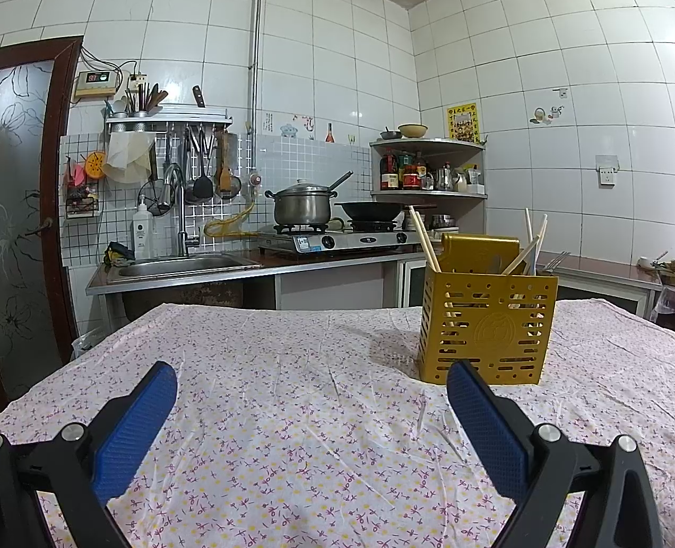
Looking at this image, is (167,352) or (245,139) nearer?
(167,352)

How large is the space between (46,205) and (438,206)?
2311mm

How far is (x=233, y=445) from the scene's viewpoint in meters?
0.231

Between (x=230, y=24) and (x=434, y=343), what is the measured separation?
73.31 inches

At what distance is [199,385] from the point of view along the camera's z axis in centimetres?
31.7

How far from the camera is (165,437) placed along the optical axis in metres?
0.228

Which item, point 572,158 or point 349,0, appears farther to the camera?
point 349,0

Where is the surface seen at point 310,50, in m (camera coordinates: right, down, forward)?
(-0.133, -1.345, 1.638)

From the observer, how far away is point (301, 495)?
187 millimetres

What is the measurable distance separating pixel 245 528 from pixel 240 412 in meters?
0.137

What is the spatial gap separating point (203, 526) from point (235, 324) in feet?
1.284

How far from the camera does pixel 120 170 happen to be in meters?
1.052

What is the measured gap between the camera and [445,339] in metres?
0.336

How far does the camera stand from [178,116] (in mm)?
1200

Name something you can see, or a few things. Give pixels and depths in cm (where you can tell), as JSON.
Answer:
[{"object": "pot", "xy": [302, 205], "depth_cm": 131.8}, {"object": "sink", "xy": [178, 266]}, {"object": "yellow perforated utensil holder", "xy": [488, 330], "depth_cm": 32.7}, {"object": "floral tablecloth", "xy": [300, 412], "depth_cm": 29.0}]

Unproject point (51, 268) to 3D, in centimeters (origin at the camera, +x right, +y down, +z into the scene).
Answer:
(-125.8, -2.2, 104.0)

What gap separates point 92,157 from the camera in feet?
3.416
